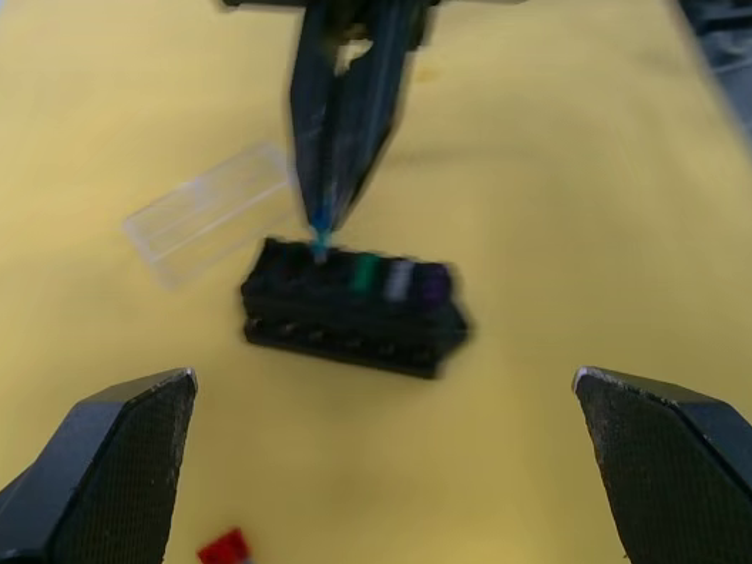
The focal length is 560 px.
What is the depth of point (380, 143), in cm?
16.5
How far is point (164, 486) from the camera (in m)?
0.086
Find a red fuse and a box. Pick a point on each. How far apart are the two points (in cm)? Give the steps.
Red fuse: pixel (227, 554), depth ~ 21.4 cm
Box: pixel (355, 306), depth ~ 22.5 cm
Gap across the image ~ 10.8 cm
Depth gap = 22.5 - 21.4 = 1.1 cm
Distance = sqrt(gap across the image**2 + depth gap**2) = sqrt(10.8**2 + 1.1**2) = 10.9 cm
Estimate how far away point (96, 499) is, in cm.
6.4
